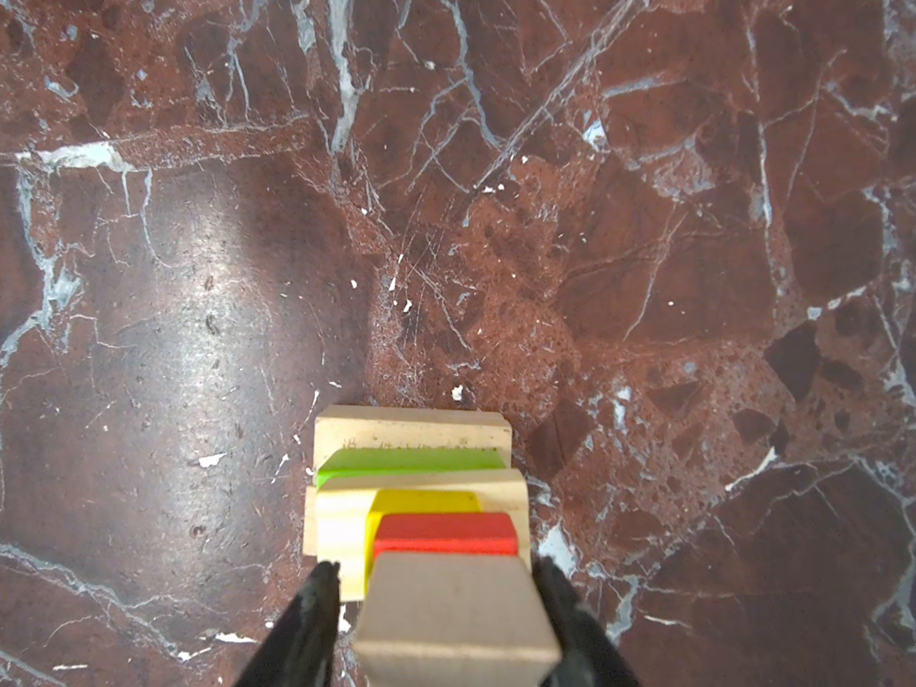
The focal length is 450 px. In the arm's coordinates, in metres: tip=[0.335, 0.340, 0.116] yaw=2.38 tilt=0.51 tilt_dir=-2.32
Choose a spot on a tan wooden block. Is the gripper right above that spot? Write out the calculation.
Tan wooden block: pixel (453, 640)
Going straight down, the gripper lands at: (424, 583)
Offset right in the picture ≈ 0.004 m
Offset up in the picture ≈ 0.003 m
Picture right, in the arm's axes = (cos(yaw), sin(yaw)) = (cos(2.38), sin(2.38)) = (-0.724, 0.690)
Picture up, in the arm's axes = (-sin(yaw), cos(yaw)) = (-0.690, -0.724)
Move = offset right · picture right + offset up · picture up = 0.004 · (-0.724, 0.690) + 0.003 · (-0.690, -0.724) = (-0.005, 0.001) m
Goal = tip + move = (0.335, 0.340) + (-0.005, 0.001) = (0.330, 0.341) m
Distance to move = √((-0.005)² + 0.001²) = 0.005 m
Lined up (within 0.02 m)? 0.005 < 0.02, so yes
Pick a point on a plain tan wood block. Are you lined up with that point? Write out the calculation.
Plain tan wood block: pixel (342, 501)
Going straight down, the gripper lands at: (424, 583)
Offset right in the picture ≈ -0.023 m
Offset up in the picture ≈ 0.006 m
Picture right, in the arm's axes = (cos(yaw), sin(yaw)) = (cos(2.38), sin(2.38)) = (-0.724, 0.690)
Picture up, in the arm's axes = (-sin(yaw), cos(yaw)) = (-0.690, -0.724)
Move = offset right · picture right + offset up · picture up = -0.023 · (-0.724, 0.690) + 0.006 · (-0.690, -0.724) = (0.013, -0.020) m
Goal = tip + move = (0.335, 0.340) + (0.013, -0.020) = (0.348, 0.320) m
Distance to move = √(0.013² + (-0.020)²) = 0.024 m
Lined up (within 0.02 m)? 0.024 ≥ 0.02, so no
